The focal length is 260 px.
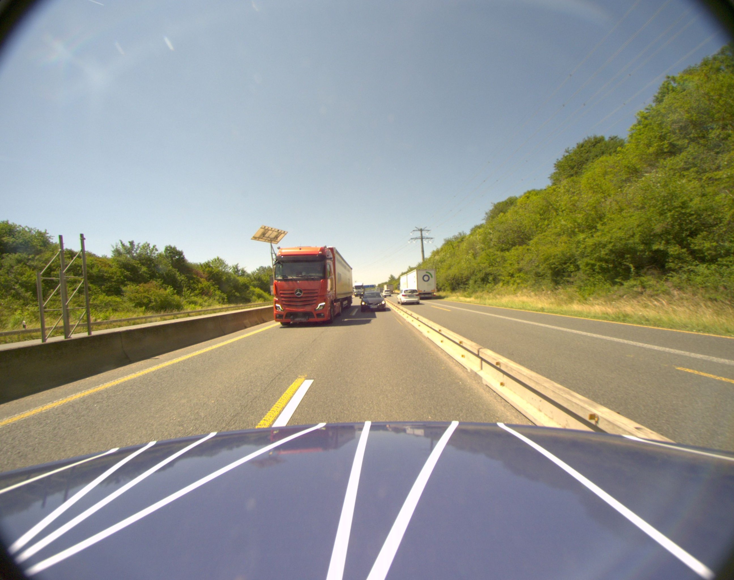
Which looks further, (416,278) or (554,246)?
(416,278)

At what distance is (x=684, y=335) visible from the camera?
7602mm

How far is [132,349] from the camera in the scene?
6515 millimetres

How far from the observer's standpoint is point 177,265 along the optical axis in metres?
47.4

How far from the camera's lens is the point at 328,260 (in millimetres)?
11720

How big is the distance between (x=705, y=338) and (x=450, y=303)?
59.1ft

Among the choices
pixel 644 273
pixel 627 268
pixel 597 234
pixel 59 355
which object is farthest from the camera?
pixel 597 234

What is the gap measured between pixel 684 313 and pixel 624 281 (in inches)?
161

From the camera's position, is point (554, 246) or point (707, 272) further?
point (554, 246)

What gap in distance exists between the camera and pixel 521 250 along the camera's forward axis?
2184 cm

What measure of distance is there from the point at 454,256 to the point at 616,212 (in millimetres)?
35029

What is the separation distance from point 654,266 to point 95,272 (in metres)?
49.3

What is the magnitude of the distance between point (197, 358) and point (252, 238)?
44.8 feet

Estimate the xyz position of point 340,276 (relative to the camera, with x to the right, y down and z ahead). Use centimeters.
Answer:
(-176, -102, 1639)

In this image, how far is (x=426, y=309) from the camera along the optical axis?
62.8ft

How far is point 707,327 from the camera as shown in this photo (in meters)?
7.65

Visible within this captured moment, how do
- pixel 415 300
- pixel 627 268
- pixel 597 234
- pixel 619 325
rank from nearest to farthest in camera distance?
1. pixel 619 325
2. pixel 627 268
3. pixel 597 234
4. pixel 415 300

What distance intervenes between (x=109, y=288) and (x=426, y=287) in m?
38.7

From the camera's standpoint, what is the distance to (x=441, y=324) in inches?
455

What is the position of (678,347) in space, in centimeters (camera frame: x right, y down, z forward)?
(734, 130, 611)

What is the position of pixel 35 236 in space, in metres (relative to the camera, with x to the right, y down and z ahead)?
(-38.23, -6.46, 29.62)

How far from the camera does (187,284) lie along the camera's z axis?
45.3 meters

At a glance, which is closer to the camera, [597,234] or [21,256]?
[597,234]
